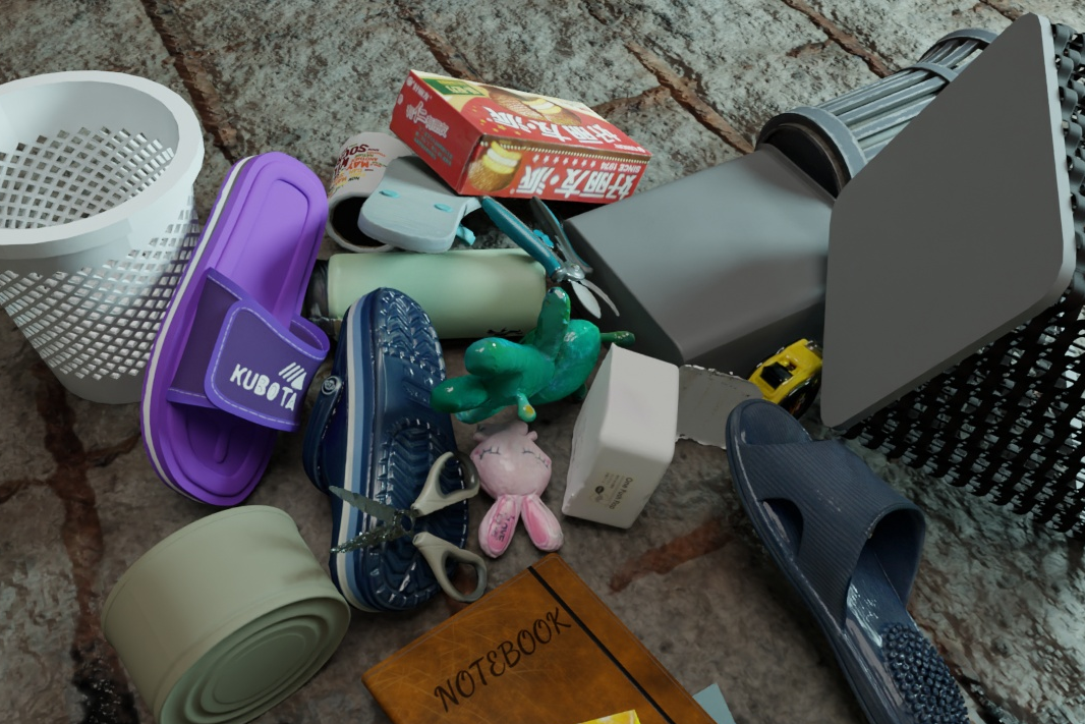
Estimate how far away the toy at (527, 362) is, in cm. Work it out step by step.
Edge pixels: (431, 402), (634, 338)
Real size parallel to the image plane ≈ 15.7 cm
Apparent size = √((634 - 431)² + (402 - 338)²) = 213 px
Focal length ≈ 930 px
Depth = focal length · real size / apparent size = 930 · 15.7 / 213 = 68.5 cm
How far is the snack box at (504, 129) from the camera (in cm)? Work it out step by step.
Edge pixels: (390, 122), (643, 173)
Real size parallel to the image plane ≈ 24.1 cm
Apparent size = √((643 - 390)² + (173 - 122)²) = 258 px
Depth = focal length · real size / apparent size = 930 · 24.1 / 258 = 86.9 cm
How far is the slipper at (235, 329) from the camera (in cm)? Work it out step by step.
Edge pixels: (314, 173), (179, 493)
Real size parallel to the image plane ≈ 25.2 cm
Apparent size = √((314 - 179)² + (493 - 173)²) = 347 px
Depth = focal length · real size / apparent size = 930 · 25.2 / 347 = 67.5 cm
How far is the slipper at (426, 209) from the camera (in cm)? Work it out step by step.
Edge pixels: (378, 184), (472, 244)
Real size parallel to the image plane ≈ 9.5 cm
Apparent size = √((472 - 378)² + (244 - 184)²) = 112 px
Depth = focal length · real size / apparent size = 930 · 9.5 / 112 = 78.9 cm
